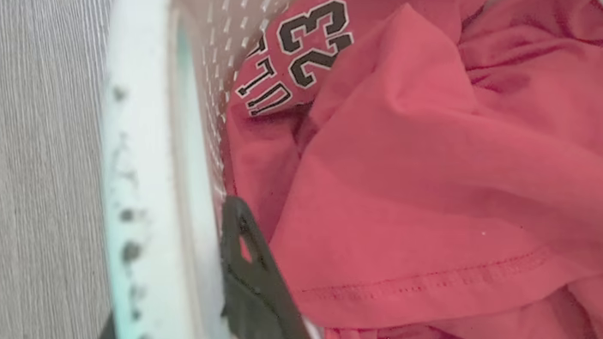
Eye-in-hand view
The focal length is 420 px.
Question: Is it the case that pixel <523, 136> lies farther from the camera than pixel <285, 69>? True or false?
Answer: false

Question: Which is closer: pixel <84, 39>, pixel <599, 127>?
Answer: pixel <599, 127>

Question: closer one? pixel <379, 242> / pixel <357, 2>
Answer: pixel <379, 242>

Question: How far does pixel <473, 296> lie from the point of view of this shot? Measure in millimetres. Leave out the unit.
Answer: 153

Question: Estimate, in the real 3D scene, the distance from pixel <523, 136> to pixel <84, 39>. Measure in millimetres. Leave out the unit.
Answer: 357

